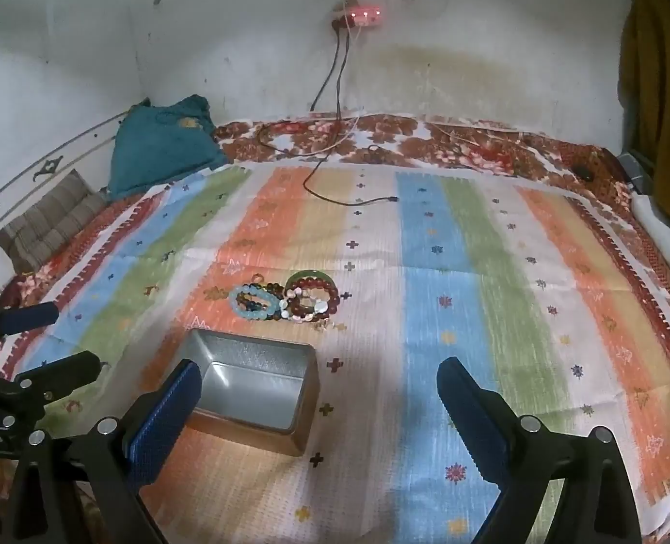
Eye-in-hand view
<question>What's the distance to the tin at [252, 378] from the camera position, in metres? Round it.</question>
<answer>0.31 m.</answer>
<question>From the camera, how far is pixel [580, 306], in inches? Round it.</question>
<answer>14 in.</answer>
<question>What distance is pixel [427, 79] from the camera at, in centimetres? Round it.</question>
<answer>85 cm.</answer>
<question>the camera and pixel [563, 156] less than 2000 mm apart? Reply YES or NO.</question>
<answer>YES.</answer>
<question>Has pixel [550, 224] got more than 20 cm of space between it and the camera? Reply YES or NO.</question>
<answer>YES.</answer>
